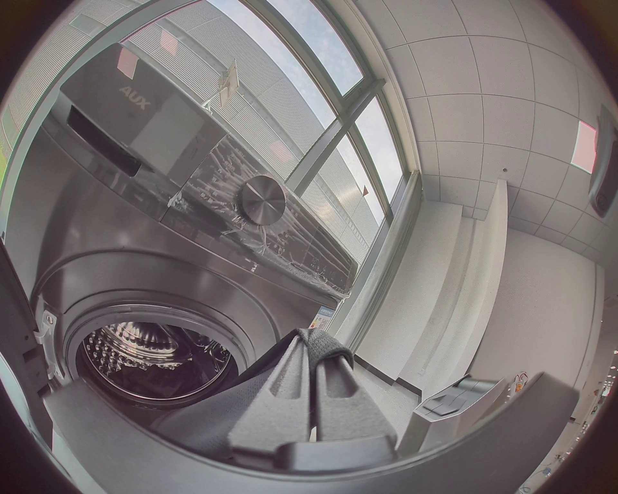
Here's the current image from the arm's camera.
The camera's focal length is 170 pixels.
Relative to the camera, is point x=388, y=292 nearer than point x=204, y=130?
Nope.
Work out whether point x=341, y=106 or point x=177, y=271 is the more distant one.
point x=341, y=106
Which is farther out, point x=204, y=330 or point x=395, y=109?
point x=395, y=109
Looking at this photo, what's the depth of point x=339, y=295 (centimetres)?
34.2
